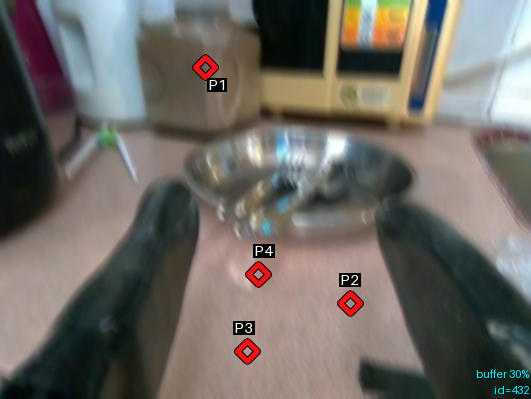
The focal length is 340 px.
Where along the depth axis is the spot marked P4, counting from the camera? 17.9 centimetres
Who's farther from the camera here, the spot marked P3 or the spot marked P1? The spot marked P1
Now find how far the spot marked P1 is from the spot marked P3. 28.4 centimetres
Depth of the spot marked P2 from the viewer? 16.1 centimetres
